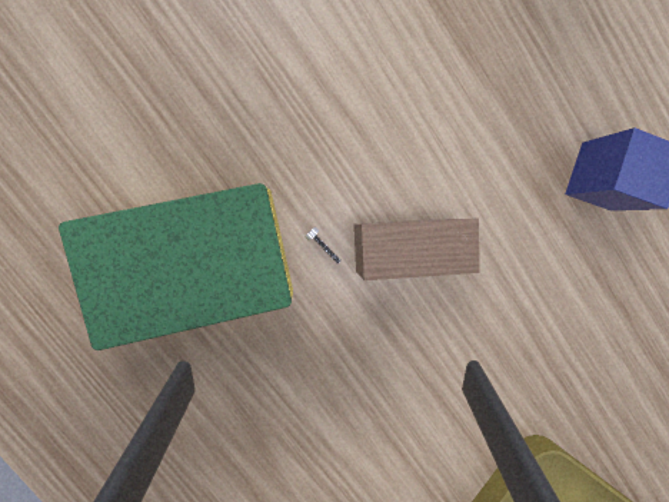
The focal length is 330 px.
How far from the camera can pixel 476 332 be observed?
235 millimetres

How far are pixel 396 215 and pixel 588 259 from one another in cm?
14.5

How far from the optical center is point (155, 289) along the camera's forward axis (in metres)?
0.182

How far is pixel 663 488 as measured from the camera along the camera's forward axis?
26.0 cm

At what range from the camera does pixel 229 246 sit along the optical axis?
0.183 metres

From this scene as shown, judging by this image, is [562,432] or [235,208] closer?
[235,208]

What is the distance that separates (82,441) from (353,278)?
20.3cm

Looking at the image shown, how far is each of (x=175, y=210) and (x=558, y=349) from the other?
273 millimetres

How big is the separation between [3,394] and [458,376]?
0.294 metres

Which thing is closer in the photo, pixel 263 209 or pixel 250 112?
pixel 263 209

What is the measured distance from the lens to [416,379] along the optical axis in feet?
0.769

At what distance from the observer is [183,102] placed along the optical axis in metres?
0.204

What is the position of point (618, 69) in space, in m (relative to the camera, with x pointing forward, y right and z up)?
(0.226, 0.199, 0.128)

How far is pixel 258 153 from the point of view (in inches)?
8.30

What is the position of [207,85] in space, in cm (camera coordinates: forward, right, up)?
(20.4, -7.9, 10.3)

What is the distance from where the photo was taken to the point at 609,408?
25.0cm

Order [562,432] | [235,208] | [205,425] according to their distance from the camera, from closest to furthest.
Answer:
1. [235,208]
2. [205,425]
3. [562,432]
